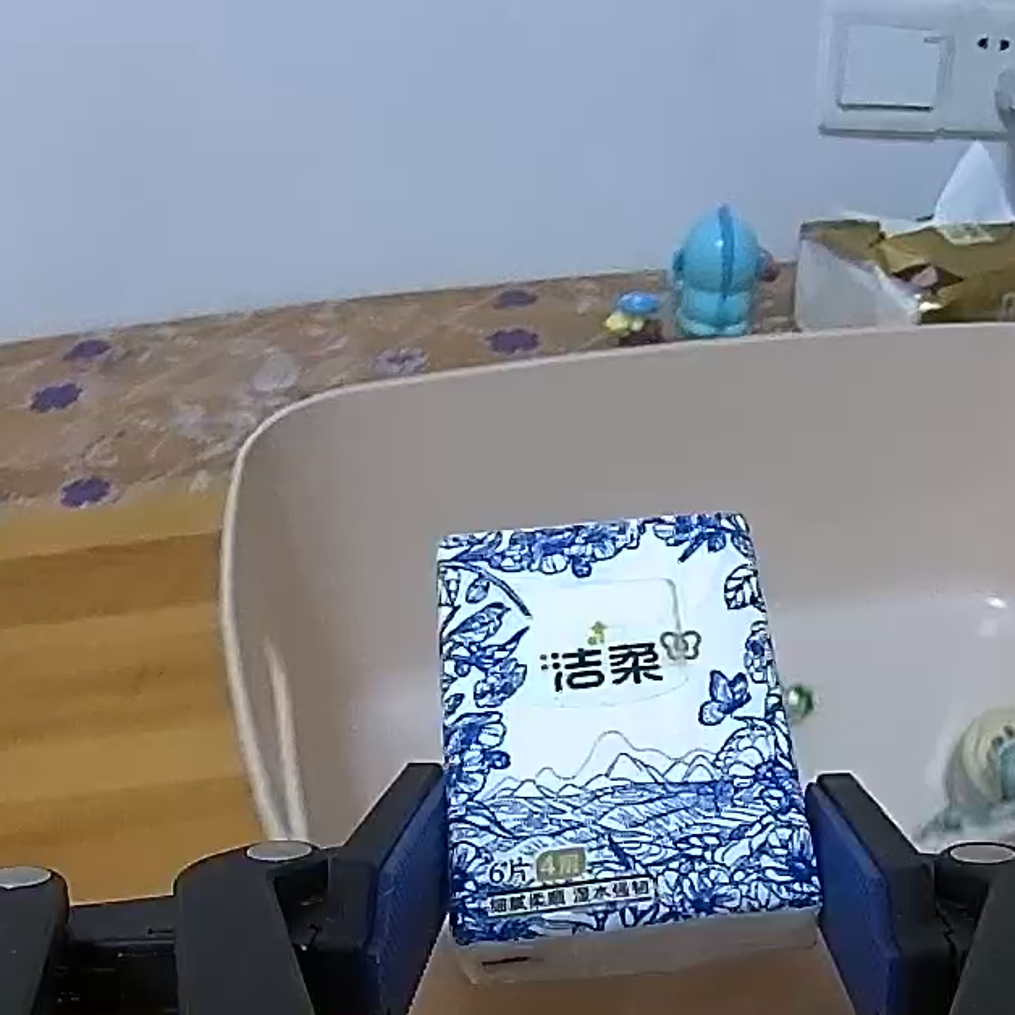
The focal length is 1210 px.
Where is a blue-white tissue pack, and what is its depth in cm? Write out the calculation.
Pixel: (614, 694)
Edge pixels: (441, 746), (786, 705)
Span in pixels = √((786 - 441)² + (746 - 705)²) = 347 px
True span ≈ 4.3 cm
Distance from the camera = focal length × true span / span in pixels = 1210 × 4.3 / 347 = 15.0 cm
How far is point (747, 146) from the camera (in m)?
0.722
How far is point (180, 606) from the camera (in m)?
0.452
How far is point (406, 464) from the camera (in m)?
0.367
